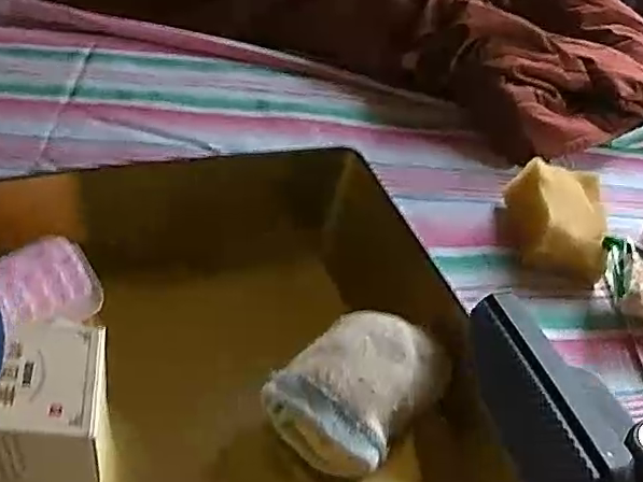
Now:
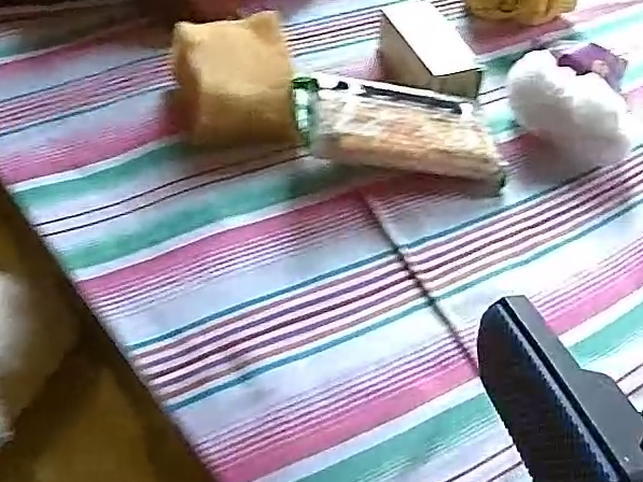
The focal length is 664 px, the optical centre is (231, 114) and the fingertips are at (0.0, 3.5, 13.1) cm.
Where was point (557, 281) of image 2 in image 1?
out of view
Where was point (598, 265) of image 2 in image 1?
out of view
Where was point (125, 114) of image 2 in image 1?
[463, 214]
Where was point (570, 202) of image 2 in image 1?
out of view
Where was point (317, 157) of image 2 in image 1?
[611, 303]
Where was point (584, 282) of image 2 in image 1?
out of view
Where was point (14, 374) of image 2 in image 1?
[406, 409]
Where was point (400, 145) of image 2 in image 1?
out of view
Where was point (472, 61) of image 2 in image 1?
out of view
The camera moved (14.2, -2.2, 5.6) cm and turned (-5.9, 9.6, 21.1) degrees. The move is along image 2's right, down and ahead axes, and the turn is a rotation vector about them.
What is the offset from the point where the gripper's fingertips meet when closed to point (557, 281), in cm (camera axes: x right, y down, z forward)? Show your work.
In image 1: out of view, so can't triangulate
Depth ≈ 26.2 cm
Right of the camera ≈ 14.4 cm
Down from the camera ≈ 7.4 cm
From the fingertips = (right, down, depth) - fingertips = (14.4, 7.4, 26.2) - (0.0, 3.5, 13.1) = (14.4, 3.9, 13.1) cm
Is that point where the fingertips would close? no
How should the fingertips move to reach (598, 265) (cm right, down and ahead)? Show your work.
In image 1: out of view, so can't triangulate
Depth ≈ 26.6 cm
Right of the camera ≈ 16.8 cm
Down from the camera ≈ 6.9 cm
From the fingertips = (right, down, depth) - fingertips = (16.8, 6.9, 26.6) - (0.0, 3.5, 13.1) = (16.8, 3.4, 13.5) cm
Is that point where the fingertips would close? no
